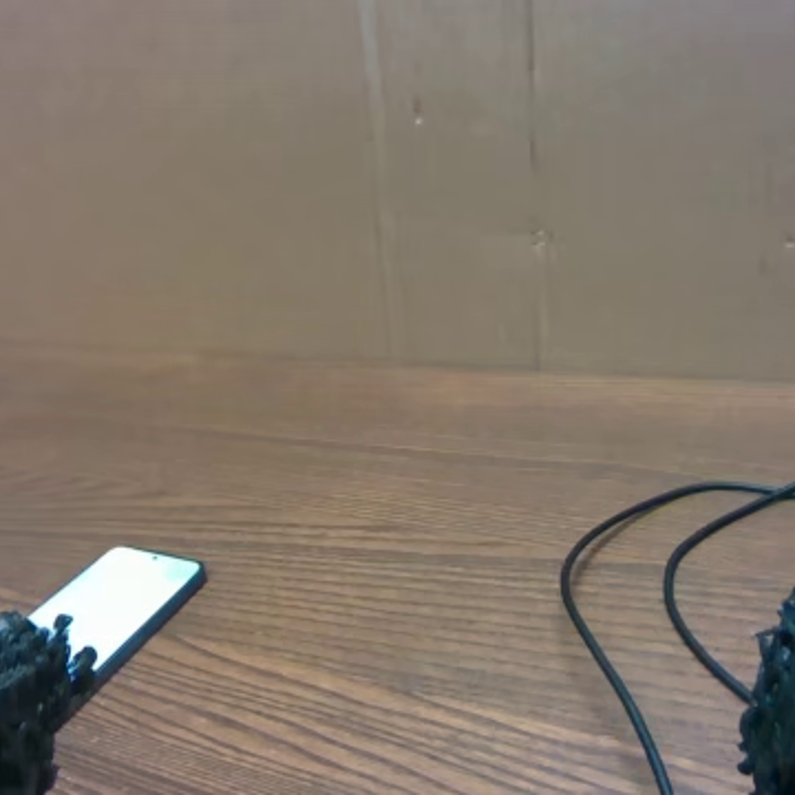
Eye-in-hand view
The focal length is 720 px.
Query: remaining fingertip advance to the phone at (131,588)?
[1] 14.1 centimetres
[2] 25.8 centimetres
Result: [2]
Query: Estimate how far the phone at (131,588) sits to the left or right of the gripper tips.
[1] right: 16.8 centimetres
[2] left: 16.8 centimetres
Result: [2]
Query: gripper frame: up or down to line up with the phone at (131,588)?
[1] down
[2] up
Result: [1]
